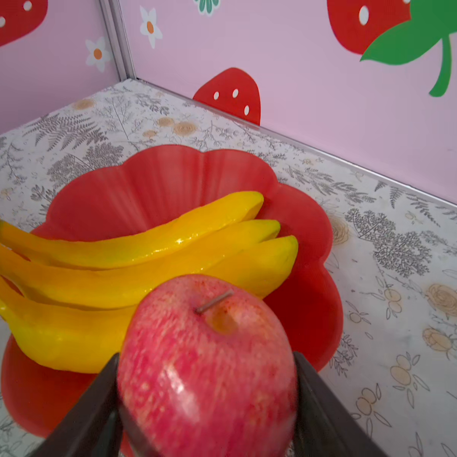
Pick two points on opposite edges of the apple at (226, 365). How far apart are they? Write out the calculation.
Actual size ≈ 5.2 cm
Opposite edges: (118, 365), (295, 365)
Size in pixels = 295 - 118 = 177 px
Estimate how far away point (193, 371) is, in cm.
6.6
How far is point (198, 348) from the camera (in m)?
0.070
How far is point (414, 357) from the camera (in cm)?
19.0
